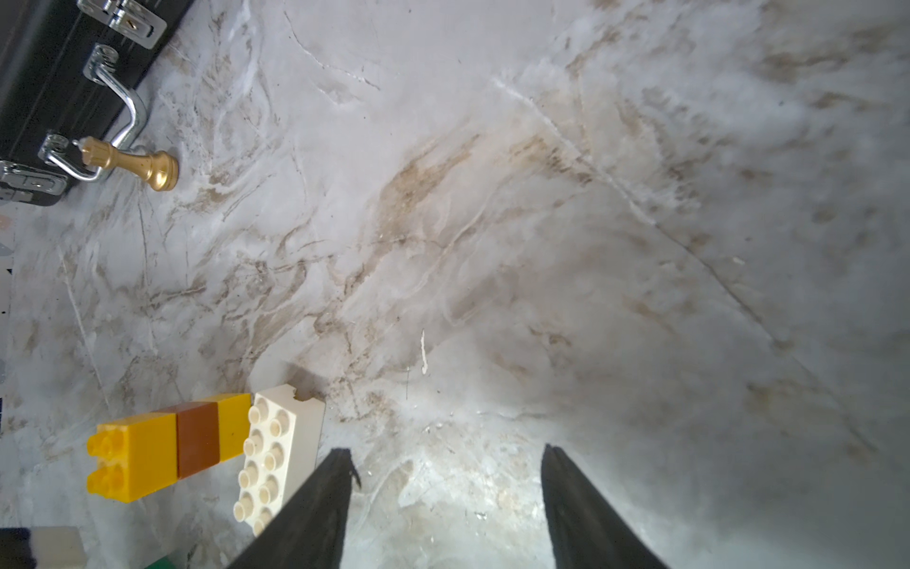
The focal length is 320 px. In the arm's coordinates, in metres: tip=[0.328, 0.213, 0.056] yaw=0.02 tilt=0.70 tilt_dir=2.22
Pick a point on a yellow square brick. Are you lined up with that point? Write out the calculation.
Yellow square brick: at (134, 443)
Where the gripper would land if it went straight down: (495, 422)
Error right in the picture ≈ -0.157 m
Error up in the picture ≈ -0.016 m
Picture right, in the arm's axes = (cos(yaw), sin(yaw)) = (cos(0.02), sin(0.02)) = (1.000, 0.020)
Picture up, in the arm's axes = (-sin(yaw), cos(yaw)) = (-0.020, 1.000)
Move = error right × picture right + error up × picture up = -0.157 × (1.000, 0.020) + (-0.016) × (-0.020, 1.000) = (-0.157, -0.019) m
New position = tip + move = (0.328, 0.213) + (-0.157, -0.019) = (0.171, 0.194) m
Distance to move = √((-0.157)² + (-0.019)²) = 0.158 m
Lined up (within 0.02 m)? 0.158 ≥ 0.02, so no
